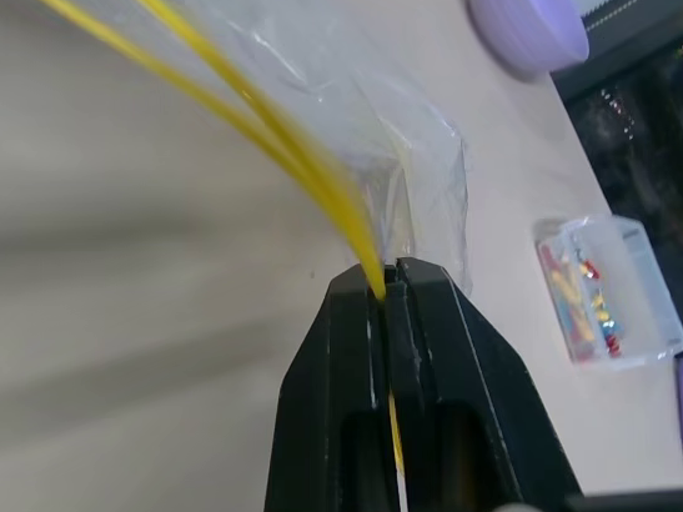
please estimate depth for the spot at pixel (525,227)
Measure in mm. No need to be exact.
=> 336
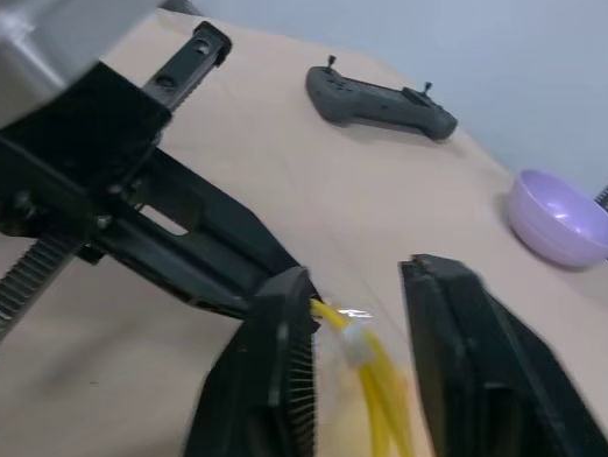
please estimate depth for the spot at pixel (361,100)
Measure in mm. No need to be exact.
=> 518
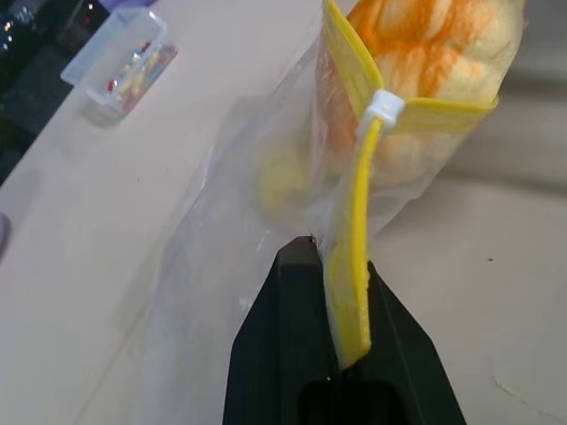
please estimate depth for the spot at pixel (105,148)
Measure in mm. No need to be exact.
=> 394
